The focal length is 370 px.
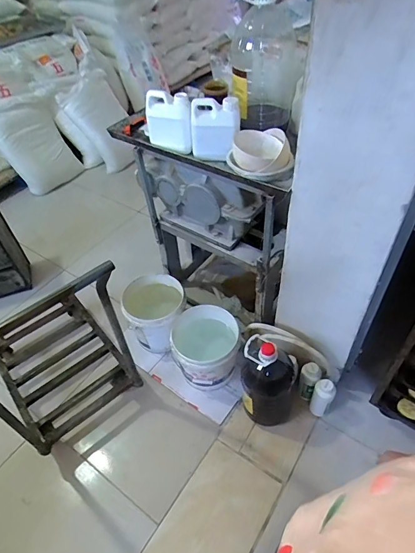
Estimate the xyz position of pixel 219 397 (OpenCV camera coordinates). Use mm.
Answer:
(50, 489, 1485)

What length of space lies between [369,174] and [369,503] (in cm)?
72.8

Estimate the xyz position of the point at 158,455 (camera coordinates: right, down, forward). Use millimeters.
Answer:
(-181, 664, 1366)

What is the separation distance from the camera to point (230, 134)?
3.410ft

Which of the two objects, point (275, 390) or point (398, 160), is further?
point (275, 390)

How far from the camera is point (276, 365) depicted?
122.7 cm

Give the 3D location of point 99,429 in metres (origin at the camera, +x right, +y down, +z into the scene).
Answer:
(-0.424, 0.599, 1.445)

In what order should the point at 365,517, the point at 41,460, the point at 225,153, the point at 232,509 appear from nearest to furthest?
the point at 365,517, the point at 225,153, the point at 232,509, the point at 41,460

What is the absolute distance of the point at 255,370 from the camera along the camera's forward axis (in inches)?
48.10

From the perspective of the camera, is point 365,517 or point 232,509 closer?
point 365,517

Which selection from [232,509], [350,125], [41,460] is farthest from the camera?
[41,460]

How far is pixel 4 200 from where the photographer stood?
245.6 cm

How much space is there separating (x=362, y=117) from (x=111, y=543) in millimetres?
1420

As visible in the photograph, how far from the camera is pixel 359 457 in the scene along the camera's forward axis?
1.312 metres

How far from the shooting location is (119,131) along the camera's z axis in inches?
48.52

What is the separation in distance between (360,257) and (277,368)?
45.8cm

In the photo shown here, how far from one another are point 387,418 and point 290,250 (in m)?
0.768

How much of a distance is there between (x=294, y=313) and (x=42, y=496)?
1.110 m

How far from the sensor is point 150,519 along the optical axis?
48.16 inches

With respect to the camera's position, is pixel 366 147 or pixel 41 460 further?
pixel 41 460

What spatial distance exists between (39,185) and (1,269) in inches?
34.80

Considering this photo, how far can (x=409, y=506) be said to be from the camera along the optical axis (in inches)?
10.12

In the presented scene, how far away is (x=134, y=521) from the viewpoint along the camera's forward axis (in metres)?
1.225
